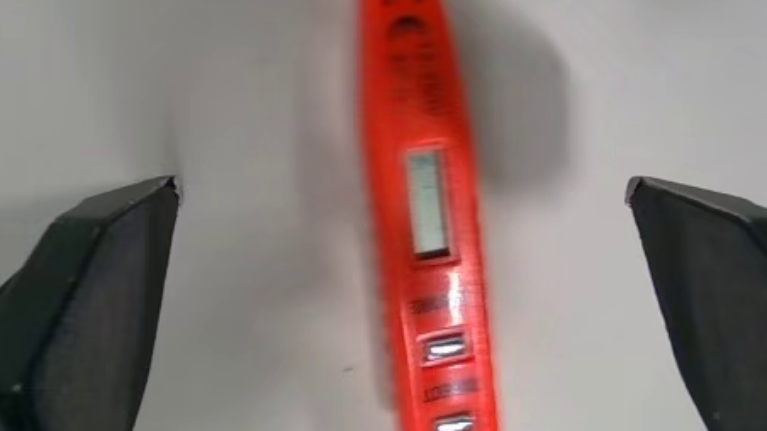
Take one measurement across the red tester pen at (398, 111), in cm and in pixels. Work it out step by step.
Actual span: about 1.5 cm
Opposite edges: (362, 115), (464, 104)
Span in pixels = sqrt((464 - 362)^2 + (115 - 104)^2) = 103 px
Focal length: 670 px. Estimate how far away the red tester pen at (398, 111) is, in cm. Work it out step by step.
Distance from the camera = focal length * actual span / span in pixels = 670 * 1.5 / 103 = 9.8 cm
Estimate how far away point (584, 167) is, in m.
0.12
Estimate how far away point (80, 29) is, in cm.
9.2
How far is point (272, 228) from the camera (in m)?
0.11
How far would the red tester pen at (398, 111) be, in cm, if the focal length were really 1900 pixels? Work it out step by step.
Distance from the camera = focal length * actual span / span in pixels = 1900 * 1.5 / 103 = 27.7 cm
